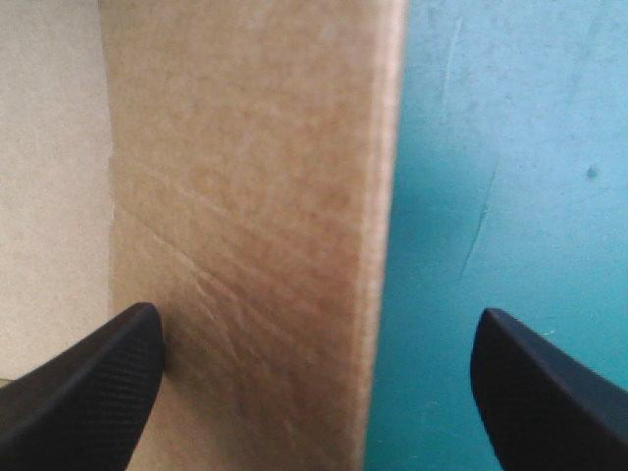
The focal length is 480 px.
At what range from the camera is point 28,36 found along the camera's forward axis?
6.96 inches

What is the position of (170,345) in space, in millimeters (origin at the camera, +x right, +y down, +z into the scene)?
(-40, 37, 136)

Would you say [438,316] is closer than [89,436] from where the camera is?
No

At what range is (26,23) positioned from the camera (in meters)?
0.176

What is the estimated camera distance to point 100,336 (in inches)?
3.88

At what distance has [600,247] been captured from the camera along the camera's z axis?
171mm

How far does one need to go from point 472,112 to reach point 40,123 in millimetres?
158

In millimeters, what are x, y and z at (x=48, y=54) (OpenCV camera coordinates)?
(-96, -57, 178)

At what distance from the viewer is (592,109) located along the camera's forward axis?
159 millimetres

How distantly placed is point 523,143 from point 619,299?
0.067 meters

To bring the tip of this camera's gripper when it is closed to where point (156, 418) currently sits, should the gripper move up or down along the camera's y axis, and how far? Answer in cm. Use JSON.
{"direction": "down", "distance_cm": 3.1}

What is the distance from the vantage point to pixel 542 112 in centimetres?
16.2

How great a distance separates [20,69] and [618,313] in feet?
0.773

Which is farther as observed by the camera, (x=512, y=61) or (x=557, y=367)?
(x=512, y=61)

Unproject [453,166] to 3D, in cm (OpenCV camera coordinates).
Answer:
(4.9, -1.6, 17.0)

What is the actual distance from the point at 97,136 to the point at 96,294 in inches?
2.58

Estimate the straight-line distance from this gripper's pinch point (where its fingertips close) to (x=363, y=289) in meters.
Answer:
0.052

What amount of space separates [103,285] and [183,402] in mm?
87

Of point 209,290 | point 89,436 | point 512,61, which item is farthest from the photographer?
point 512,61

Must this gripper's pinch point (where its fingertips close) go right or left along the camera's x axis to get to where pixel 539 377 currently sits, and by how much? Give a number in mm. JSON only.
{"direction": "right", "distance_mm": 41}

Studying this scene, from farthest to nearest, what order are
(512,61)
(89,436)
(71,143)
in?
(71,143), (512,61), (89,436)

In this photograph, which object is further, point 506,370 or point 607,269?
point 607,269

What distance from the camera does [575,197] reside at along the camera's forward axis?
167 mm

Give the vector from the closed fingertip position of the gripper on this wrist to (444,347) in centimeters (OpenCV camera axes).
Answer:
(5.0, 2.0, 6.6)

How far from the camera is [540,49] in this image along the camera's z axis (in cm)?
15.7

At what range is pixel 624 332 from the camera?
178 mm

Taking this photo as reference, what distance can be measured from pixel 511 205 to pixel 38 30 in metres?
0.180
